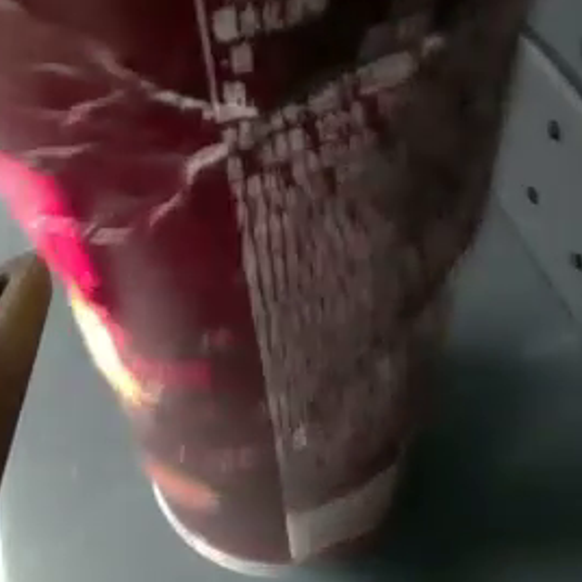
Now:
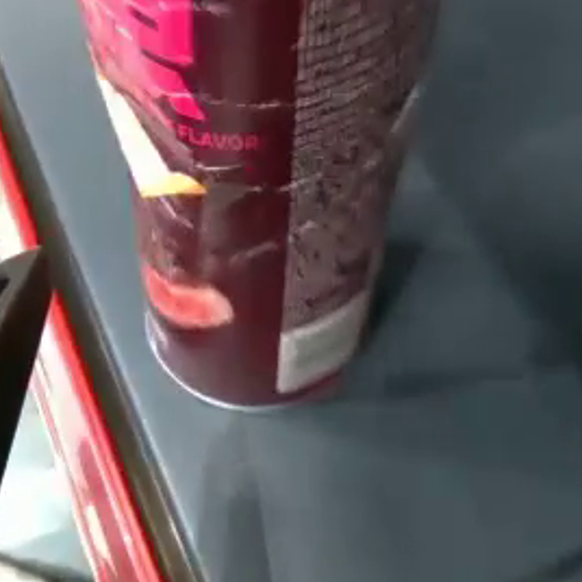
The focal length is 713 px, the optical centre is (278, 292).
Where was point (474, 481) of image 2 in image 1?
out of view
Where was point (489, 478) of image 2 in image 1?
out of view
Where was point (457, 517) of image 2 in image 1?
out of view
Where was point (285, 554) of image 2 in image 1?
out of view
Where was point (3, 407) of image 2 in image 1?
on the gripper
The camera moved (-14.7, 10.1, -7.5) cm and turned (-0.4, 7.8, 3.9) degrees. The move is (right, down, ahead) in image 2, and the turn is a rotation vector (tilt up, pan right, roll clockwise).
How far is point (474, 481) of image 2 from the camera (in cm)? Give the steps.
Same point in image 1: out of view, so can't triangulate
Depth by eye ≈ 20.6 cm
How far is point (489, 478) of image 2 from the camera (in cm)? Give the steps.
Same point in image 1: out of view, so can't triangulate
Depth by eye ≈ 20.6 cm
